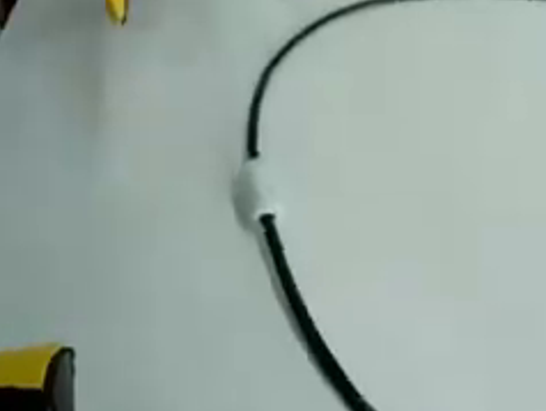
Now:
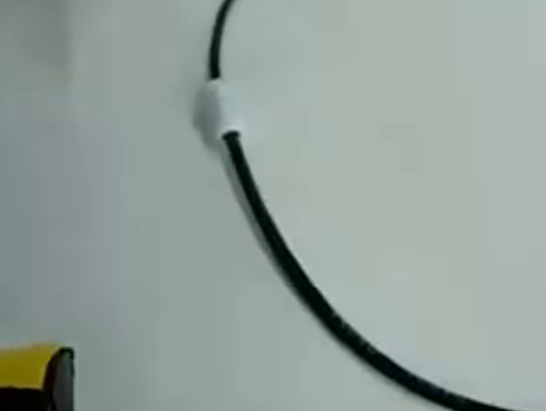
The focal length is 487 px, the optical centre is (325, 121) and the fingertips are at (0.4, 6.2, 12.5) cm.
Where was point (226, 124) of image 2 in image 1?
[263, 206]
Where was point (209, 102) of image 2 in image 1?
[247, 183]
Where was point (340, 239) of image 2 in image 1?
[371, 326]
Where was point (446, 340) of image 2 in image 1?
out of view
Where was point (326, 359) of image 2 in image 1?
out of view
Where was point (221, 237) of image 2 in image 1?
[253, 322]
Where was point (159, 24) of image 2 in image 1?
[197, 95]
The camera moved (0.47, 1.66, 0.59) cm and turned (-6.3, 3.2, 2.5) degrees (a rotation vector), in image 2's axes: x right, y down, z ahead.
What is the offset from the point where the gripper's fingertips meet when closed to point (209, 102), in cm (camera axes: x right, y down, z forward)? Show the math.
Match in image 1: (247, 183)
Lens distortion: too large to triangulate
Depth by eye ≈ 24.2 cm
Right of the camera = (x − centre x) × depth / focal length = (209 − 325) × 24.2 / 487 = -5.8 cm
Down from the camera = (y − centre y) × depth / focal length = (102 − 121) × 24.2 / 487 = -0.9 cm
From the fingertips = (right, down, depth) − fingertips = (-5.8, -0.9, 24.2) − (0.4, 6.2, 12.5) = (-6.2, -7.1, 11.7) cm
Would closing now pinch that exact spot? no
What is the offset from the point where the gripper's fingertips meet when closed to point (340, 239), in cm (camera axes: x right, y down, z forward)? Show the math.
Match in image 1: (371, 326)
Lens distortion: too large to triangulate
Depth by eye ≈ 20.1 cm
Right of the camera = (x − centre x) × depth / focal length = (340 − 325) × 20.1 / 487 = 0.6 cm
Down from the camera = (y − centre y) × depth / focal length = (239 − 121) × 20.1 / 487 = 4.9 cm
From the fingertips = (right, down, depth) − fingertips = (0.6, 4.9, 20.1) − (0.4, 6.2, 12.5) = (0.2, -1.3, 7.6) cm
Would closing now pinch that exact spot? no
